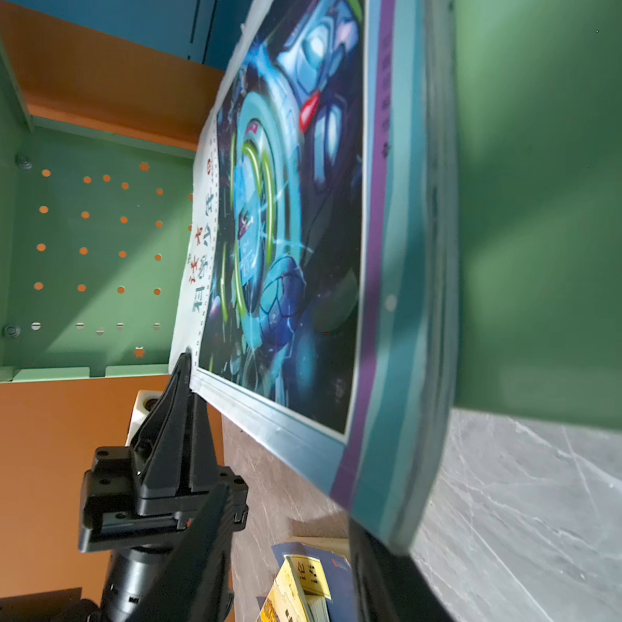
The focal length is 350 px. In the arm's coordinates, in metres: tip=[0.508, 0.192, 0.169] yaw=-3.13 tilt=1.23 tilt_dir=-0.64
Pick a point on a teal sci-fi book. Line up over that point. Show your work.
Teal sci-fi book: pixel (287, 242)
Spot straight below the gripper: (595, 441)
Gap right in the image ≈ -0.022 m
Gap up in the image ≈ 0.075 m
Image right, in the arm's axes = (cos(yaw), sin(yaw)) = (cos(-3.13), sin(-3.13)) = (-1.000, -0.012)
Image up, in the arm's axes = (-sin(yaw), cos(yaw)) = (0.012, -1.000)
Move = gap right · image right + gap up · image up = -0.022 · (-1.000, -0.012) + 0.075 · (0.012, -1.000) = (0.023, -0.075) m
Goal = tip + move = (0.508, 0.192) + (0.023, -0.075) = (0.531, 0.117) m
Length of the move = √(0.023² + (-0.075)²) = 0.078 m
Already lined up (within 0.02 m)? 0.078 ≥ 0.02, so no
